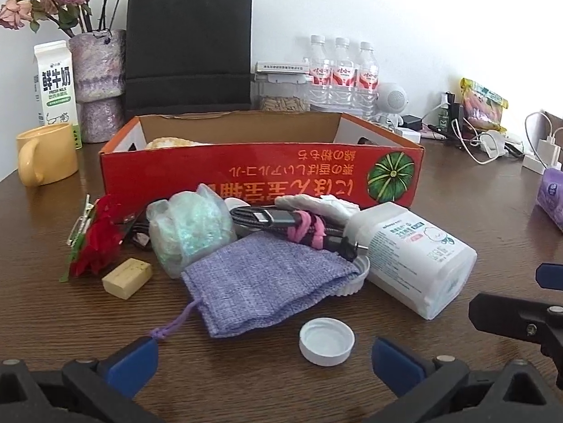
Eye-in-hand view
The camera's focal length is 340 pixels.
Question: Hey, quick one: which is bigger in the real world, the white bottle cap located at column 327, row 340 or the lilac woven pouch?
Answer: The lilac woven pouch

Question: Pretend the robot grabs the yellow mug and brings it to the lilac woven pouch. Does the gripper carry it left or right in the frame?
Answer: Right

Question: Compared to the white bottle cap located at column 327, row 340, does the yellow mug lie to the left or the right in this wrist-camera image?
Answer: Left

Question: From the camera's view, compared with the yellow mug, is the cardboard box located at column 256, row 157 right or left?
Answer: Right

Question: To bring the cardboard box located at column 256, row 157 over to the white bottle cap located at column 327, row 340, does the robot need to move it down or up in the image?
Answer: Down

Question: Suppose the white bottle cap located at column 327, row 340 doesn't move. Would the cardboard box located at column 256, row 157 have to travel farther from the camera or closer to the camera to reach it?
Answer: Closer

